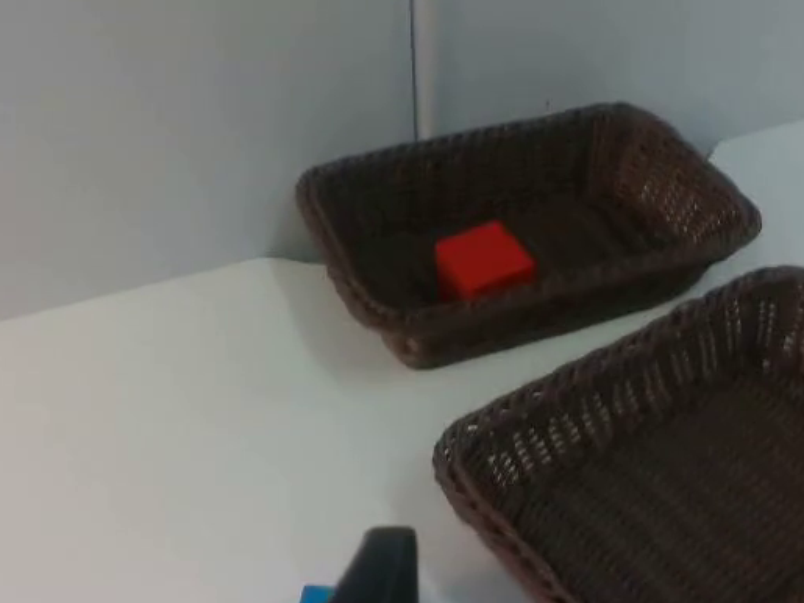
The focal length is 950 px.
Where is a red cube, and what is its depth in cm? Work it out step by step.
Pixel: (484, 261)
Edge pixels: (437, 274), (523, 247)
Size in pixels = √((523 - 437)² + (274 - 247)²) = 90 px
Real size ≈ 6.0 cm
Distance from the camera = focal length × real size / size in pixels = 950 × 6.0 / 90 = 63.3 cm
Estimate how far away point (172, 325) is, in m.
0.674
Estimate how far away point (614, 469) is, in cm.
55.7
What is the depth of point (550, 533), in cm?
52.3
